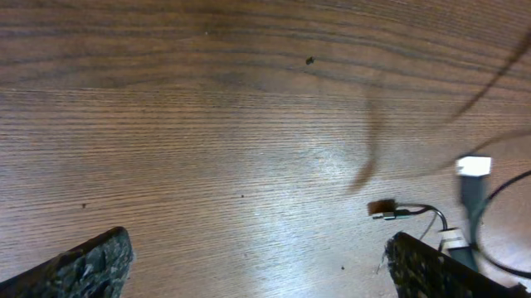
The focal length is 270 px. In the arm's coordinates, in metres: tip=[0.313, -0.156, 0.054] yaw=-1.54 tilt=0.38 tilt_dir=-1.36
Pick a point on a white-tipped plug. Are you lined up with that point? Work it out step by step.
White-tipped plug: pixel (473, 168)
Going straight down, the gripper lands at: (220, 166)
Gap right in the image ≈ 0.239 m
Gap up in the image ≈ -0.043 m
Image right, in the arm's axes = (cos(yaw), sin(yaw)) = (cos(-1.54), sin(-1.54)) = (0.031, -1.000)
Image up, in the arm's axes = (-sin(yaw), cos(yaw)) = (1.000, 0.031)
Move = gap right * image right + gap up * image up = 0.239 * (0.031, -1.000) + (-0.043) * (1.000, 0.031) = (-0.036, -0.240) m
Target = tip + move = (0.313, -0.156) + (-0.036, -0.240) = (0.277, -0.396) m
Length of the move = sqrt((-0.036)^2 + (-0.240)^2) = 0.243 m
Lined up (within 0.02 m)? 0.243 >= 0.02, so no
